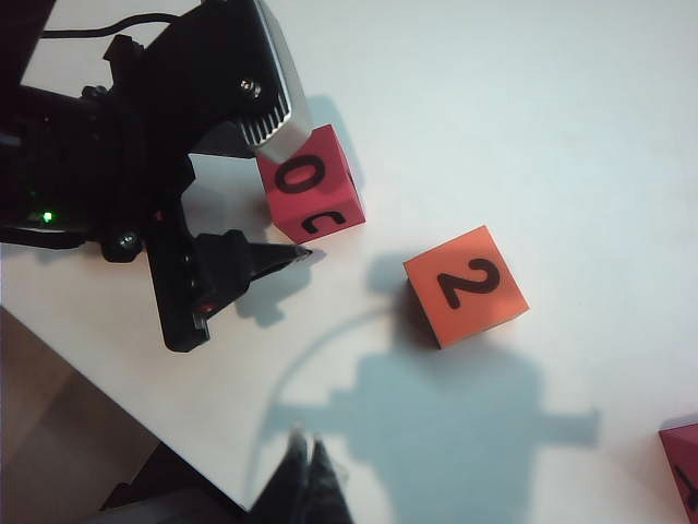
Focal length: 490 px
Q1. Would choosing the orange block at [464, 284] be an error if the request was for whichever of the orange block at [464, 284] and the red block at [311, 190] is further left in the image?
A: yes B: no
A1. A

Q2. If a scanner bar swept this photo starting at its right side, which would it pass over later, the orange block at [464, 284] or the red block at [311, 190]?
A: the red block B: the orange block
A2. A

